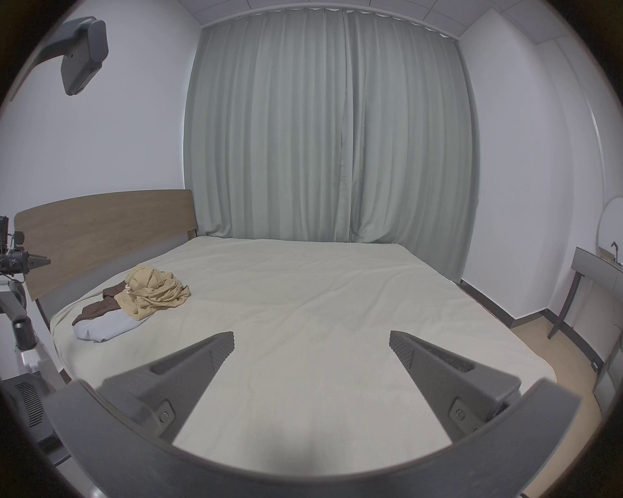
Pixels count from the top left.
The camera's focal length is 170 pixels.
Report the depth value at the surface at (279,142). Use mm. Approximately 1238 millimeters
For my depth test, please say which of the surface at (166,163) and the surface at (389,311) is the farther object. The surface at (166,163)
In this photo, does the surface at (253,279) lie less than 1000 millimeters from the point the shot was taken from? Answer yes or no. Yes
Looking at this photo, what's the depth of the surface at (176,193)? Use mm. Approximately 1189 millimeters
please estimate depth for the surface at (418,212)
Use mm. Approximately 1324 millimeters
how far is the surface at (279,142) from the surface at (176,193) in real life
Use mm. Approximately 997 millimeters
